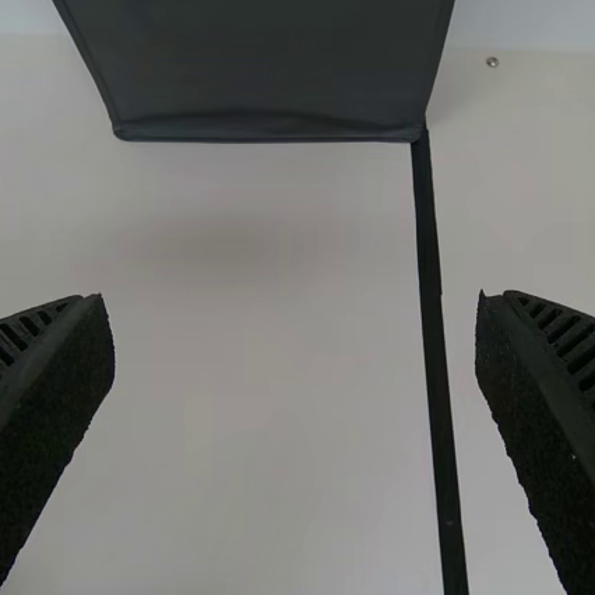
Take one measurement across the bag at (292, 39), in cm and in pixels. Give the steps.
Physical size ~ 29.0 cm
Edge pixels: (74, 39), (443, 39)
Size in pixels = 443 - 74 = 369 px
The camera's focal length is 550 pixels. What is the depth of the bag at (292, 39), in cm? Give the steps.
Distance from the camera = focal length * physical size / size in pixels = 550 * 29.0 / 369 = 43.2 cm
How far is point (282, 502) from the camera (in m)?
0.395
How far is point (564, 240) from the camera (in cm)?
50.0
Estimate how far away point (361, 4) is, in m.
0.391
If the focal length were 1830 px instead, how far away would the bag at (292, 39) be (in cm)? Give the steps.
Distance from the camera = focal length * physical size / size in pixels = 1830 * 29.0 / 369 = 143.8 cm
